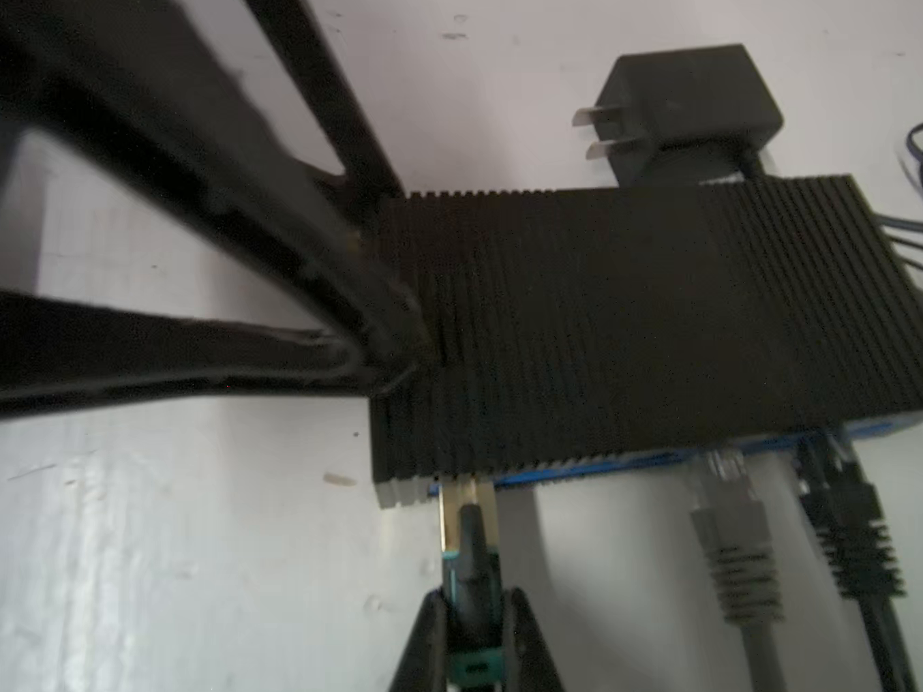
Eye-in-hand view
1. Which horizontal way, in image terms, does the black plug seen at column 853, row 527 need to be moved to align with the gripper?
left
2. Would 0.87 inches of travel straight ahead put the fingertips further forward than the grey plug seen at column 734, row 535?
yes
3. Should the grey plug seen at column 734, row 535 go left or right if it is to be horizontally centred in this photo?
left
